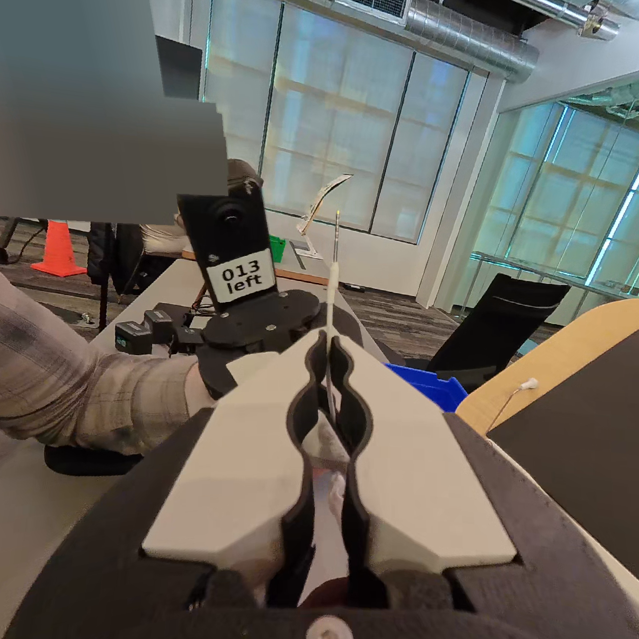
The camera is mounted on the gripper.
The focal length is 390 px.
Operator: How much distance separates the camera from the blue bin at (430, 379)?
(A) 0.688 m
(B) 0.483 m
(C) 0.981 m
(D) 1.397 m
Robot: A
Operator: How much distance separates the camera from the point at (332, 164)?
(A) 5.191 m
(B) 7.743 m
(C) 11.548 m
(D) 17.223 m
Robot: A
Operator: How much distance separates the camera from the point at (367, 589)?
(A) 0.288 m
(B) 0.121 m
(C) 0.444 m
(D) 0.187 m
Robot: A
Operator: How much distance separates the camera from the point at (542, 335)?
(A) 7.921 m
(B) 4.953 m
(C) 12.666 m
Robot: B
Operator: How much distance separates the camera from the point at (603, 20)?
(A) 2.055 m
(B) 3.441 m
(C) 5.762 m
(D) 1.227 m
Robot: B
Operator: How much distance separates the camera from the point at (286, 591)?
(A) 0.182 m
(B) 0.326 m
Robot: B
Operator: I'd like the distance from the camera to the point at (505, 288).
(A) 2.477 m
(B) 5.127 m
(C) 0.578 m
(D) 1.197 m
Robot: D
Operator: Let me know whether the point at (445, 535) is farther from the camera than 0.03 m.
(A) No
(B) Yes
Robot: B
